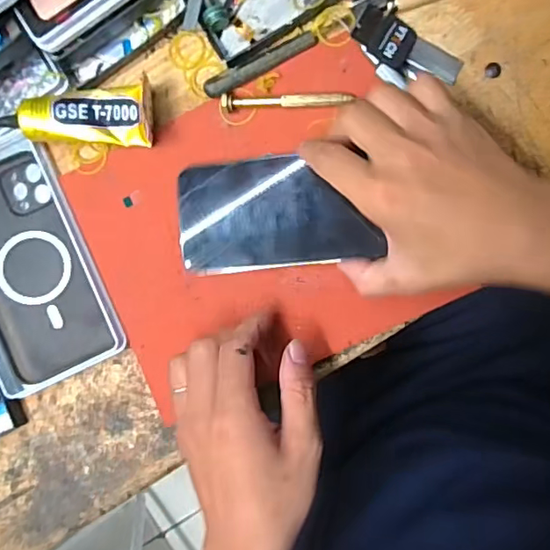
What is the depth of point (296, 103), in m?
0.362
